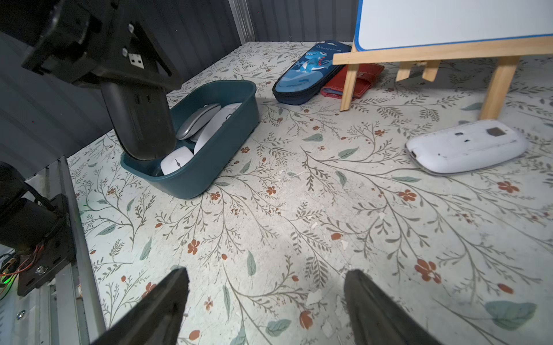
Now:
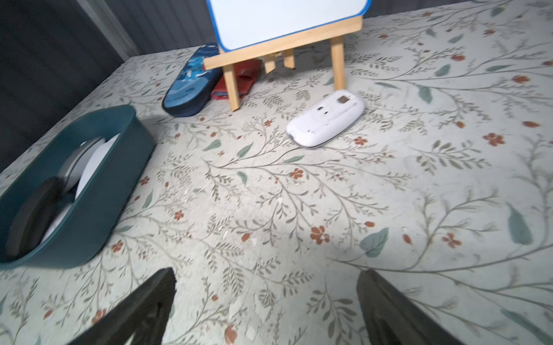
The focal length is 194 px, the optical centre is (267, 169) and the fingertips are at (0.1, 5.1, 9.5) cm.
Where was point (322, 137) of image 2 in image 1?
[455, 166]
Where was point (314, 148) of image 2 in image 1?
[436, 175]
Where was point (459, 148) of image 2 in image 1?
out of view
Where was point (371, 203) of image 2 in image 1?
[512, 266]
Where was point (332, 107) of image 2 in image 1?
[477, 137]
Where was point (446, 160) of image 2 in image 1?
out of view
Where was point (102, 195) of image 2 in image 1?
[217, 150]
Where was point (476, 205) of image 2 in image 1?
out of view
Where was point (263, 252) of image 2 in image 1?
[353, 259]
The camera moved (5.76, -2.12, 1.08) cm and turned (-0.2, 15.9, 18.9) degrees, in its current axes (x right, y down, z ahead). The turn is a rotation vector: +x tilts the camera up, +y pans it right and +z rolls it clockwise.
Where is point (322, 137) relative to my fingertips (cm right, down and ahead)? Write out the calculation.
Same point in image 1: (455, 166)
Lens distortion: small
Without the rotation = (455, 166) rotated by (0.2, -15.9, -18.9) degrees = (363, 124)
Shift in x = 363 - 322 = 41 px
Pixels from centre = 363 - 267 = 96 px
Depth = (focal length * move right - pixels from centre * move ahead) / shift = (194 * 5.76 - 96 * 1.08) / 41 = (1117.44 - 103.68) / 41 = 1013.76 / 41 = 24.7 cm
Right of the camera: about 6.9 cm
Down from the camera: about -3.9 cm
Offset = (right, down, depth) - fingertips = (6.9, -3.9, 24.7) - (0.1, 5.1, 9.5) = (6.8, -9.0, 15.2) cm
Between the fingers? no
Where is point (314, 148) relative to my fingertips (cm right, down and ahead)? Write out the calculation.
Same point in image 1: (436, 175)
Lens distortion: small
Without the rotation = (436, 175) rotated by (0.2, -15.9, -18.9) degrees = (353, 135)
Shift in x = 353 - 314 = 39 px
Pixels from centre = 353 - 267 = 86 px
Depth = (focal length * move right - pixels from centre * move ahead) / shift = (194 * 5.76 - 86 * 1.08) / 39 = (1117.44 - 92.88) / 39 = 1024.56 / 39 = 26.3 cm
Right of the camera: about 6.3 cm
Down from the camera: about -2.6 cm
Offset = (right, down, depth) - fingertips = (6.3, -2.6, 26.3) - (0.1, 5.1, 9.5) = (6.2, -7.7, 16.8) cm
Between the fingers? no
